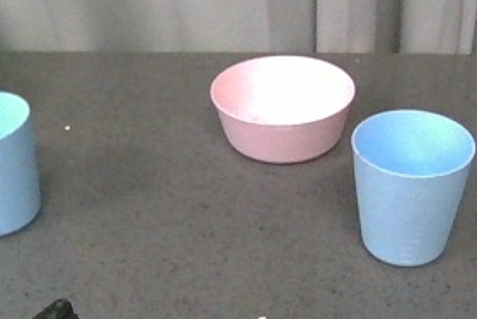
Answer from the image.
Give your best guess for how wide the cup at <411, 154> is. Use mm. 65 mm
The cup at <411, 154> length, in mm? 103 mm
